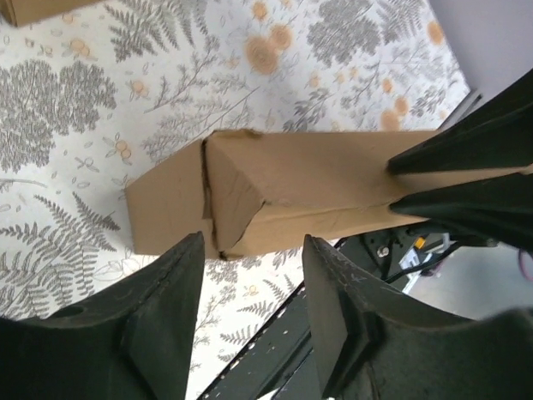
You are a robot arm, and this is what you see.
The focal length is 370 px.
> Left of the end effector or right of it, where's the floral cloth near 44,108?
left
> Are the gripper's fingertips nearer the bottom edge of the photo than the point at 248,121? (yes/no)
yes
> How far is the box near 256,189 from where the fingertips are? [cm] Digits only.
2
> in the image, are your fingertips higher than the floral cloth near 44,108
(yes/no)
no
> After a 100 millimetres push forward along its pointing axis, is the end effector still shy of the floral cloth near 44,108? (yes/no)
yes
